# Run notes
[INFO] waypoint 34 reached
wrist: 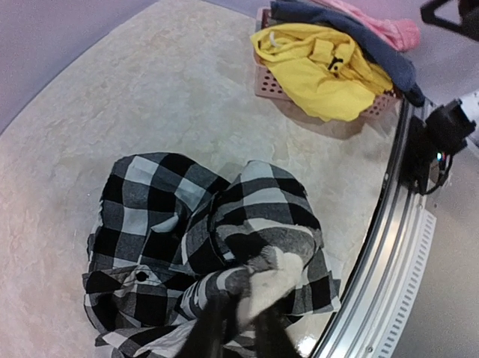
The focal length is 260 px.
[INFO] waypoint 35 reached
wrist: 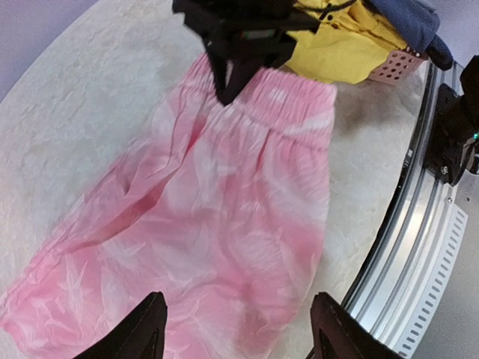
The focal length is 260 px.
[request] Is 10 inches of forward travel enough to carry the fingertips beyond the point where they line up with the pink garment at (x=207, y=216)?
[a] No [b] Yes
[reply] b
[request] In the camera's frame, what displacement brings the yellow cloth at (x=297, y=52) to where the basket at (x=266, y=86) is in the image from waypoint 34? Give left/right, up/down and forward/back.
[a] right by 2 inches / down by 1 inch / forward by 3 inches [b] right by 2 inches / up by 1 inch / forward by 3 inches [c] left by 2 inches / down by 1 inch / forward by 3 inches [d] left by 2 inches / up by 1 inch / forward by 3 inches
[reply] c
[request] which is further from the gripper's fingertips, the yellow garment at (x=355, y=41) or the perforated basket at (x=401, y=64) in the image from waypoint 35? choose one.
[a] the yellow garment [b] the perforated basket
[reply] b
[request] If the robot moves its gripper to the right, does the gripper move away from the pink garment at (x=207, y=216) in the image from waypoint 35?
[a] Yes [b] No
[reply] a
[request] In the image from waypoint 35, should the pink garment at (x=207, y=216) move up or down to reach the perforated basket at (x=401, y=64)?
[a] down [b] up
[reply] b
